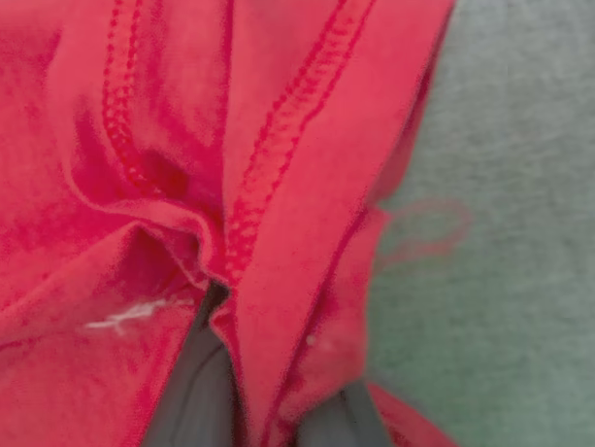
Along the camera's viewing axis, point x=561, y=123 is 3.9 in out.
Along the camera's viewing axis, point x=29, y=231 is 3.9 in out.
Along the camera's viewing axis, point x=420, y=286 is 3.8 in out.
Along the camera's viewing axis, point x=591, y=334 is 3.7 in out.
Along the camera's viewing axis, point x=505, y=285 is 3.8 in out.
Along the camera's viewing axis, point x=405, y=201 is 3.9 in out.
